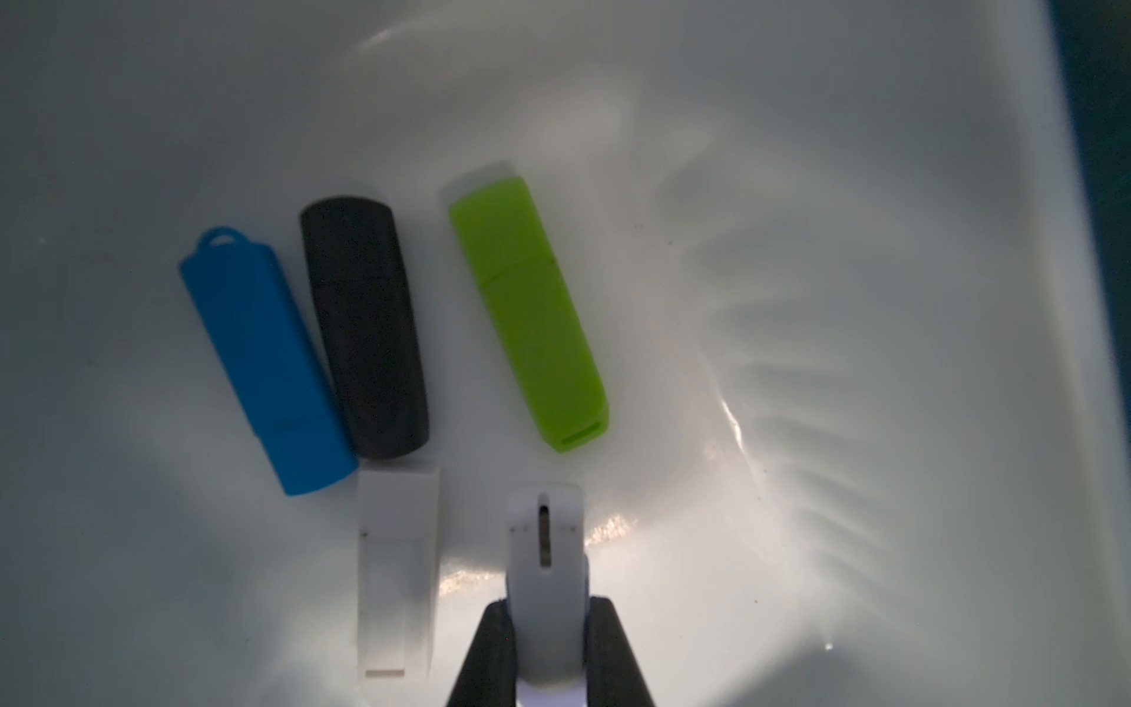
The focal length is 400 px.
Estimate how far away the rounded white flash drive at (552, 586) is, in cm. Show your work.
Real span: about 1.7 cm
Edge pixels: (507, 586), (588, 586)
Span in pixels = 588 - 507 = 81 px
Depth = focal length * real span / span in pixels = 400 * 1.7 / 81 = 8.4 cm
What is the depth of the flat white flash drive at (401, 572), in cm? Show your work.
Real span: about 2.0 cm
Edge pixels: (358, 572), (438, 572)
Span in pixels = 438 - 358 = 80 px
Depth = focal length * real span / span in pixels = 400 * 2.0 / 80 = 10.0 cm
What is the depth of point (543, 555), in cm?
8.4
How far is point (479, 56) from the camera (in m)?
0.082
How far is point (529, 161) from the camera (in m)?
0.088
